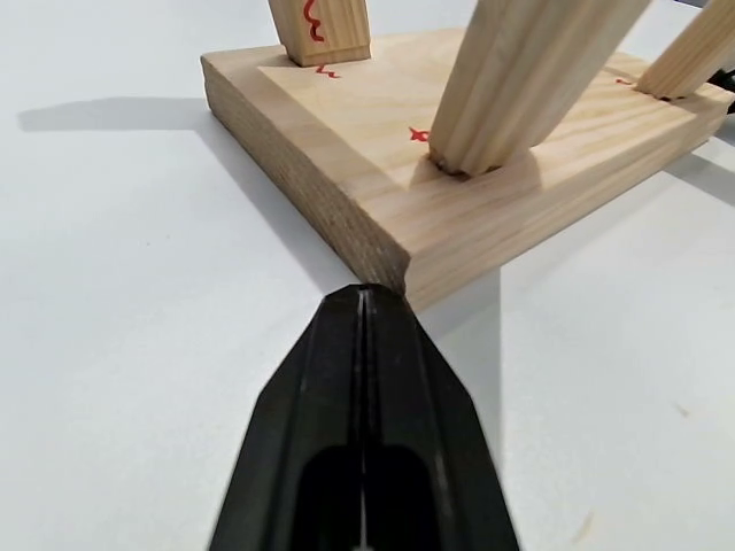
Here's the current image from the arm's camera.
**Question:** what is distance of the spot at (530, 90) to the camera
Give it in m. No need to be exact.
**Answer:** 0.08 metres

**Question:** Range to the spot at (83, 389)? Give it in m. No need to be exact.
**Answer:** 0.08 metres

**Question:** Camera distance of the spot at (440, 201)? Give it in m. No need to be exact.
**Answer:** 0.10 metres

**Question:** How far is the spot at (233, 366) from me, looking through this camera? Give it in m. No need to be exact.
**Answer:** 0.09 metres

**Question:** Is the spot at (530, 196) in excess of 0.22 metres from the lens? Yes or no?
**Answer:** No

